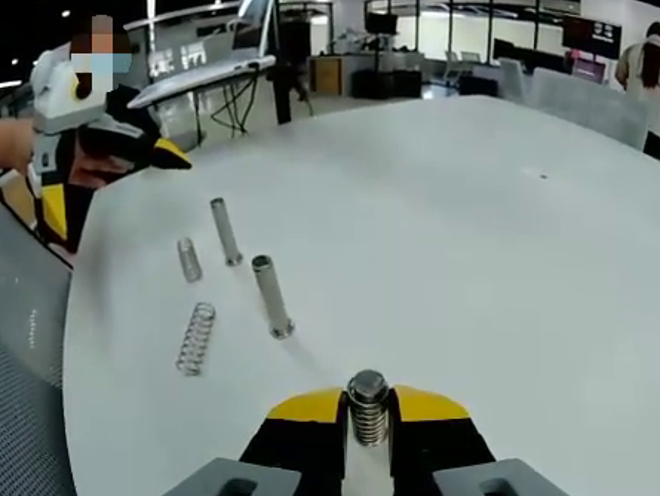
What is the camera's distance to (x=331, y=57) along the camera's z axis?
15.135ft

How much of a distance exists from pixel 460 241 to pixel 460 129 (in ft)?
1.378

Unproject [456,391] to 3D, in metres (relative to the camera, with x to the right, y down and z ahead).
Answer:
(0.070, 0.081, 0.153)

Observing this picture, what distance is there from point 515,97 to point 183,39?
5307 millimetres

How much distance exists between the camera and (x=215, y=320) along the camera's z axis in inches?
8.44

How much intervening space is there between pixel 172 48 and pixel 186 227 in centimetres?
586.0

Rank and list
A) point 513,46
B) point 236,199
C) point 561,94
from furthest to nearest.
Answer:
point 513,46, point 561,94, point 236,199

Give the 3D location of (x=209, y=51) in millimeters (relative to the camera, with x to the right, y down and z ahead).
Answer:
(-2213, -3475, 4508)

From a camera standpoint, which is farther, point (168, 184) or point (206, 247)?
point (168, 184)

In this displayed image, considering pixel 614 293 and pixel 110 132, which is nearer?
pixel 614 293

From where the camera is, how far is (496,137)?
543 millimetres

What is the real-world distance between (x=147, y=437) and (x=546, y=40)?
601.2cm

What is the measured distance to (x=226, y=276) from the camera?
0.253 meters

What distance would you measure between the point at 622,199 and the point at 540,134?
329 mm

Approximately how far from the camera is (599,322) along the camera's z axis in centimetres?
16.8

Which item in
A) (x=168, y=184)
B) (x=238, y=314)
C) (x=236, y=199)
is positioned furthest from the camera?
(x=168, y=184)

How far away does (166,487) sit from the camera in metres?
0.114

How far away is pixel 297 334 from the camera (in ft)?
0.654

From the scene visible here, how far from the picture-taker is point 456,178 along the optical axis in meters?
0.375

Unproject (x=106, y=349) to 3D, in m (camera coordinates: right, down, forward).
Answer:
(-0.178, 0.078, 0.191)

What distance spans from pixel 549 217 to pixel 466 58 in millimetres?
5814

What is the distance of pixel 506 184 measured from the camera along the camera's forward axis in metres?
0.358

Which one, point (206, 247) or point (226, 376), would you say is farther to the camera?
point (206, 247)
